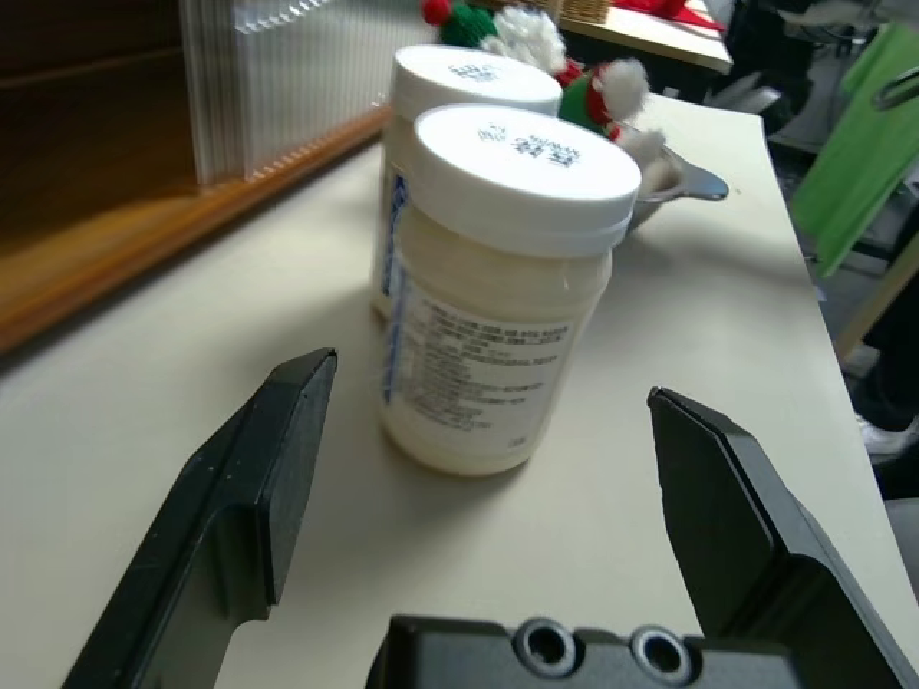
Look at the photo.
- Could you tell me the width of the white bottle at [519, 211]?
1: 5.5 centimetres 2: 8.5 centimetres
- 1
- The white bottle at [519, 211] — how long is it?
1: 6.9 centimetres 2: 11.4 centimetres
- 2
- What distance separates the white bottle at [519, 211] from the camera?
1: 41.6 centimetres 2: 23.6 centimetres 3: 13.4 centimetres
- 3
